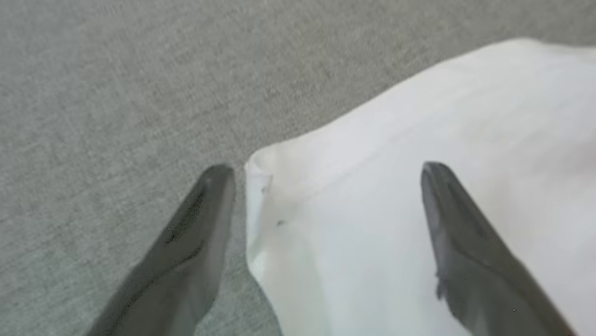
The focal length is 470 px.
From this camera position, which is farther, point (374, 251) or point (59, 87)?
point (59, 87)

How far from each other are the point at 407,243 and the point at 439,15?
3.36 inches

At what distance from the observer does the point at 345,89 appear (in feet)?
0.49

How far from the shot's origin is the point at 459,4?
16.0 cm

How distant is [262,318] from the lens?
0.12m

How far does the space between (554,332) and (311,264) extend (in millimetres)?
66

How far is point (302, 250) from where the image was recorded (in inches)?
4.92

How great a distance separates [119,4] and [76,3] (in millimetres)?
16

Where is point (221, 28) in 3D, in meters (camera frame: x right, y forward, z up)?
(-0.026, 0.161, 0.048)

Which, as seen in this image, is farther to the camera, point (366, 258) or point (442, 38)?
point (442, 38)

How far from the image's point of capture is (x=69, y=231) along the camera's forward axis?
13.6 cm

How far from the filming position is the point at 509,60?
0.433ft

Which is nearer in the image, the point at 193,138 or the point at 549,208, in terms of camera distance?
the point at 549,208

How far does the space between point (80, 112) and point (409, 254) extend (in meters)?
0.11

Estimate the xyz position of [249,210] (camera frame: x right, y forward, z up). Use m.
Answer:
(-0.013, 0.128, -0.011)

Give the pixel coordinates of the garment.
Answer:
(536, 158)

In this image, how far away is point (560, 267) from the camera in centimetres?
11.4

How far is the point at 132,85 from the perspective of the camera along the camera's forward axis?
0.15 meters
